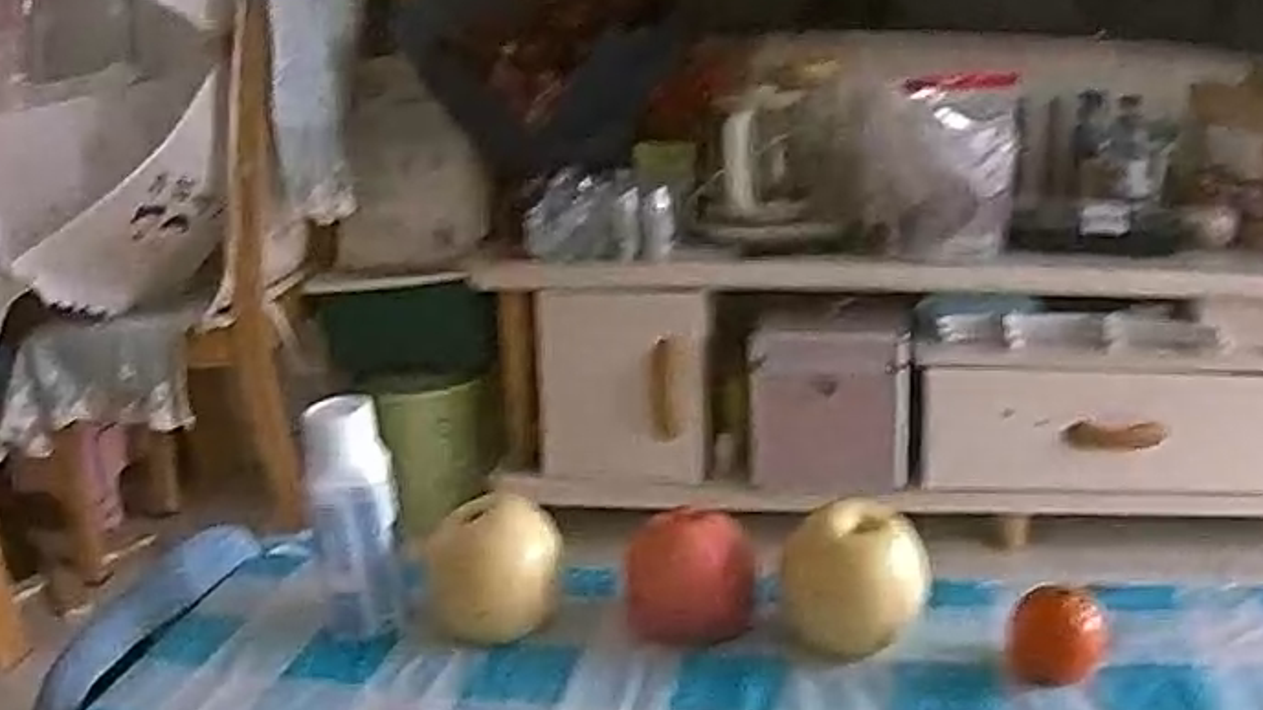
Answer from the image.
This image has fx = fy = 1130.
**Question:** As the camera sees it, how much left or right, up or down, and forward or back does the white plastic bottle @ 351,485 need to travel to get to the red apple @ 687,567? Use meters. Count right and down and forward as positive.
**Answer:** [+0.183, +0.043, +0.010]

**Question:** Could you check if the white plastic bottle is to the left or right of the round yellow pear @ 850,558 in this image?
**Answer:** left

**Question:** Do you think the round yellow pear is too wide for the gripper fingers if they open to 0.2 m? (Y/N)
**Answer:** N

